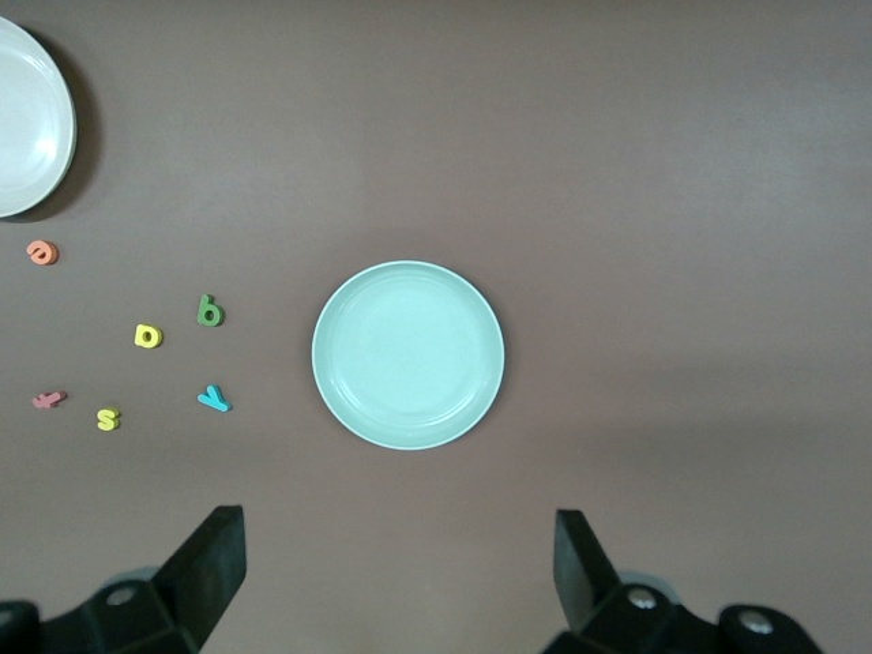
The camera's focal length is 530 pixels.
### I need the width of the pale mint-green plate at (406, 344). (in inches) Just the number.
8

